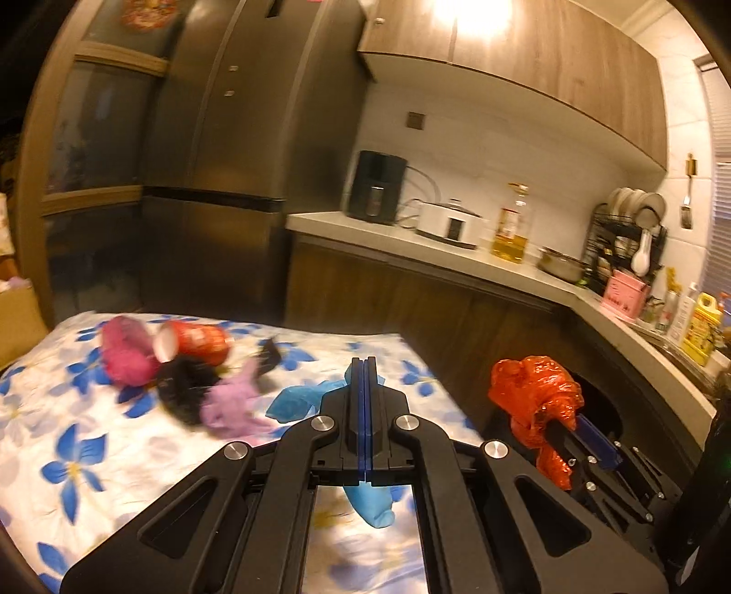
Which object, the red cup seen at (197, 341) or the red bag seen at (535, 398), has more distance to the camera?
red cup
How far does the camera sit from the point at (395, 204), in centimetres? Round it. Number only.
114
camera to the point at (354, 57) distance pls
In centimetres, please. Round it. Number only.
84
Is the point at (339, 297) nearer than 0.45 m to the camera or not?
no
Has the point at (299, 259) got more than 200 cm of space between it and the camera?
no
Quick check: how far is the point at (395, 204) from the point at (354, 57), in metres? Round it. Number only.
0.69
